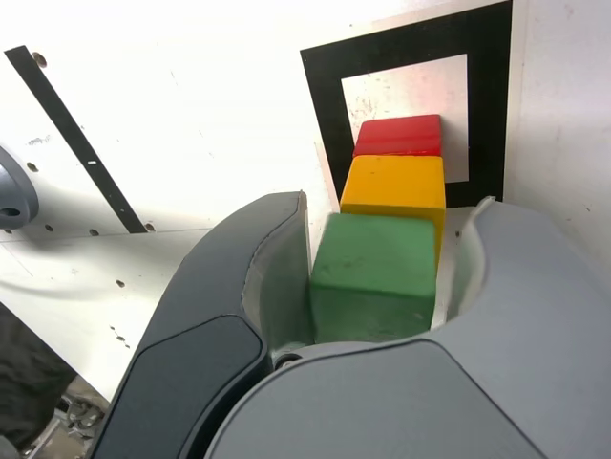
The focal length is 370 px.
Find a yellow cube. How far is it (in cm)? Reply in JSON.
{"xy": [385, 185], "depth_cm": 15.1}
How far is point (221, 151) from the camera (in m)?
0.24
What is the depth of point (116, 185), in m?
0.29
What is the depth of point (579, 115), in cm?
17.9
